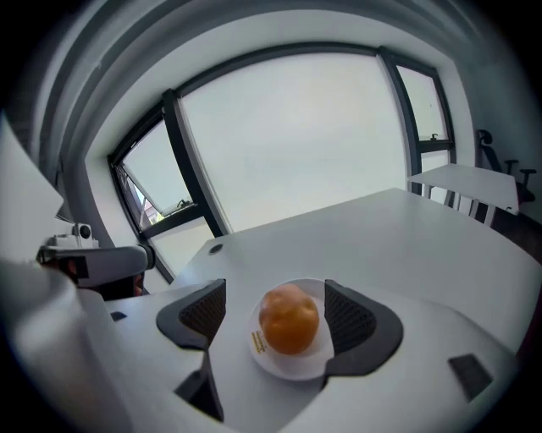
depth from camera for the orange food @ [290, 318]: 11.5 centimeters
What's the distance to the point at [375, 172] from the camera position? 78.8 centimeters
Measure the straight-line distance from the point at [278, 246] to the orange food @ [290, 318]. 23.7 centimeters
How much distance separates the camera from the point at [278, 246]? 35.1 centimeters
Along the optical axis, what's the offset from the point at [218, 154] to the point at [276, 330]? -65.6 centimeters
